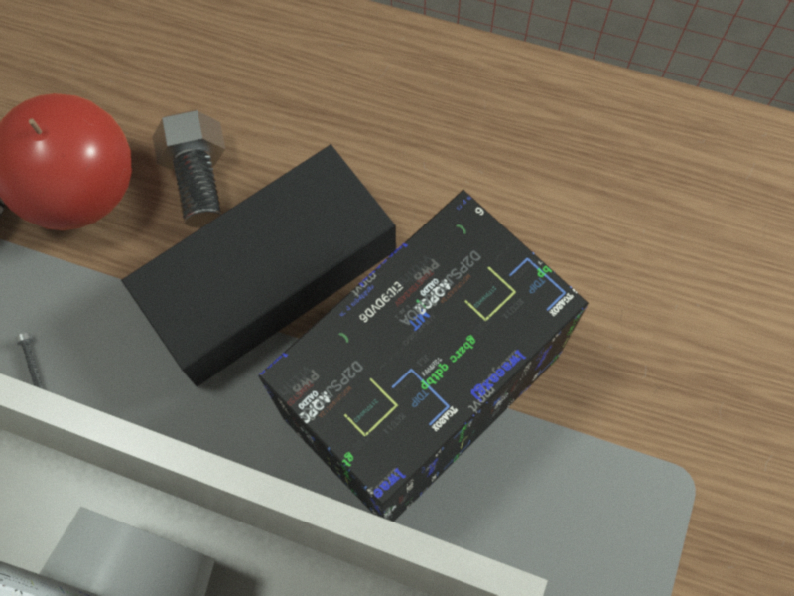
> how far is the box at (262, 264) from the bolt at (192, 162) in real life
Approximately 2.9 inches.
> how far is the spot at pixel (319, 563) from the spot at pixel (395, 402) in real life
Approximately 4.2 inches.
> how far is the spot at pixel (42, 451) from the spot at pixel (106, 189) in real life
Approximately 5.1 inches.
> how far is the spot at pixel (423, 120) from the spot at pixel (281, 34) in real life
Approximately 3.8 inches.
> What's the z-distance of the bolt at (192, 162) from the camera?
Approximately 19.4 inches.
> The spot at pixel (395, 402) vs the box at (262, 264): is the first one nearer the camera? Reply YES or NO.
YES.
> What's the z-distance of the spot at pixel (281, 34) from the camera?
Approximately 21.4 inches.
